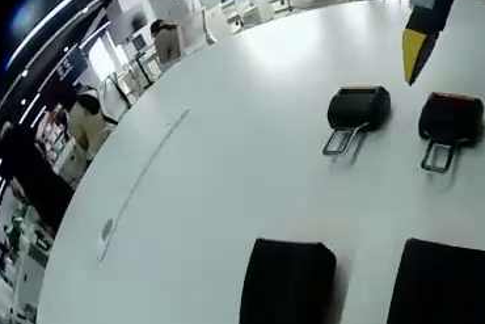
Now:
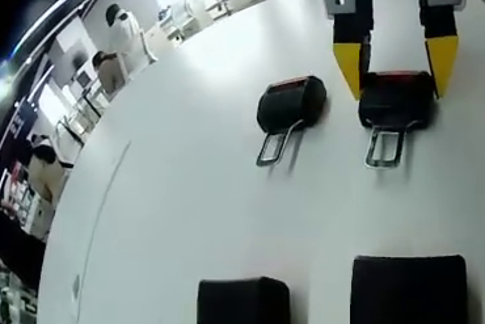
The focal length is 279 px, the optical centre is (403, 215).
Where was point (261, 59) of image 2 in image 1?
[324, 61]
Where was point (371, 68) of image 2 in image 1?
[431, 88]
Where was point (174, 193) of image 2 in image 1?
[232, 164]
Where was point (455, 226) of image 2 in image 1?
out of view
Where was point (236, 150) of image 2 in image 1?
[297, 138]
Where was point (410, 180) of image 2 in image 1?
[455, 187]
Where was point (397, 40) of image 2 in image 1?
[455, 66]
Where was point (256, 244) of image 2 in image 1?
[309, 220]
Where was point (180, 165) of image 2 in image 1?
[240, 141]
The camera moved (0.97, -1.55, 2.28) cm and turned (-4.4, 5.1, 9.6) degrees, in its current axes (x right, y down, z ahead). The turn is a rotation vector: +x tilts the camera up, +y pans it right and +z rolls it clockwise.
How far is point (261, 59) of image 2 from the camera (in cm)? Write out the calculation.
Match in image 1: (324, 61)
Lens distortion: too large to triangulate
Estimated depth ≈ 24.8 cm
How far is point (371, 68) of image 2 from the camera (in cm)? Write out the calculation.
Match in image 1: (431, 88)
Lens distortion: too large to triangulate
Estimated depth ≈ 21.2 cm
